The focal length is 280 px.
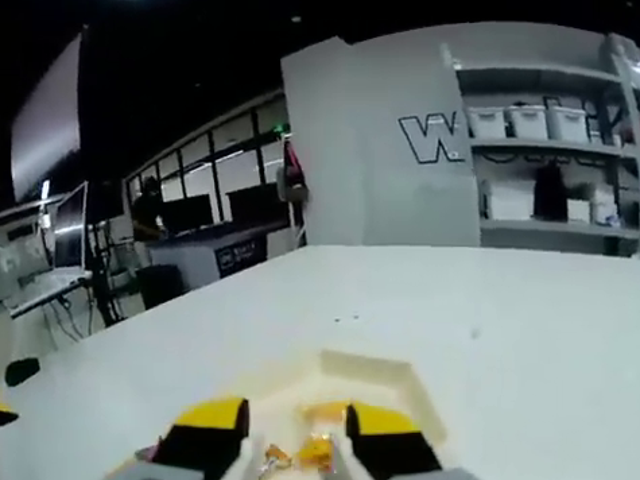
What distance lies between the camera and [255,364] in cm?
36.0

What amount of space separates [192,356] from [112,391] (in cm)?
14.6

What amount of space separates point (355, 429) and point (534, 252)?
0.94 metres

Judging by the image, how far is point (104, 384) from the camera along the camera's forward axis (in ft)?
0.96

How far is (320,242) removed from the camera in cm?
276.4

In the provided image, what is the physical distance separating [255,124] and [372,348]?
378.2 centimetres

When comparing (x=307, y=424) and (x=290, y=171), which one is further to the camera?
(x=290, y=171)

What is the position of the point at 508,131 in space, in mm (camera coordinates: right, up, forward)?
(1370, 818, 1600)

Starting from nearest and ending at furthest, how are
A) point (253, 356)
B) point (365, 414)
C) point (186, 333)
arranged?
point (365, 414) < point (253, 356) < point (186, 333)

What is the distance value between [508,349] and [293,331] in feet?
1.13

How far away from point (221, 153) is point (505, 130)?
367.7cm

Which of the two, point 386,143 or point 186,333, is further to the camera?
point 386,143

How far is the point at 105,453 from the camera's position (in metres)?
0.17

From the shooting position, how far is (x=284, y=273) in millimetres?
827

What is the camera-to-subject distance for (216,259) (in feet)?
6.88

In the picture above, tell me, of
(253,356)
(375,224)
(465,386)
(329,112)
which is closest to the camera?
(465,386)

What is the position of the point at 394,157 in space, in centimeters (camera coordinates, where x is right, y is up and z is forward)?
(69.3, 77.7, 249.0)

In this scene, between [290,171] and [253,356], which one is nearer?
[253,356]

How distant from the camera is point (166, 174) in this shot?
180.81 inches

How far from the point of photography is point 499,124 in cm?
156.9

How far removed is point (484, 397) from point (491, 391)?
0.01m

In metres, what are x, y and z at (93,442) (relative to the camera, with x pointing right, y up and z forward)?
(-0.254, -0.224, 0.176)

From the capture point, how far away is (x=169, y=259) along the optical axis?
2397 millimetres
